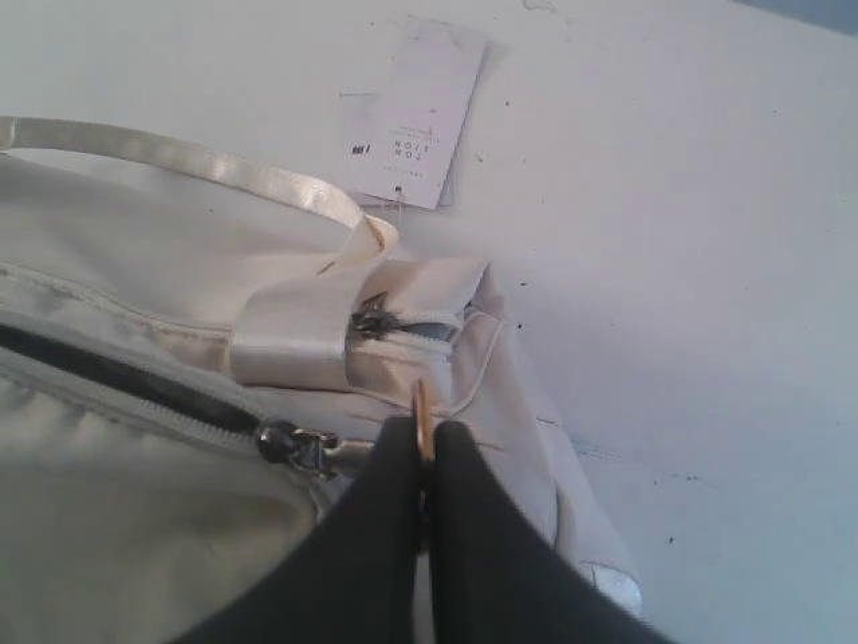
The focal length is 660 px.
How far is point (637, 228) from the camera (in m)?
0.342
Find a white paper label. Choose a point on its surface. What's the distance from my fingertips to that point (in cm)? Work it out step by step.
Where the fingertips would meet: at (424, 470), depth: about 12.0 cm
White paper label: at (417, 114), depth: about 37.6 cm
Forward = object depth - fingertip depth = 37.6 - 12.0 = 25.6 cm
Right of the fingertips: about -0.5 cm
Down from the fingertips: about -13.4 cm
Distance = sqrt(forward^2 + right^2 + down^2) = sqrt(25.6^2 + (-0.5)^2 + (-13.4)^2) = 28.9 cm
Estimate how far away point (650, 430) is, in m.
0.321
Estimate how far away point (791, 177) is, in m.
0.334
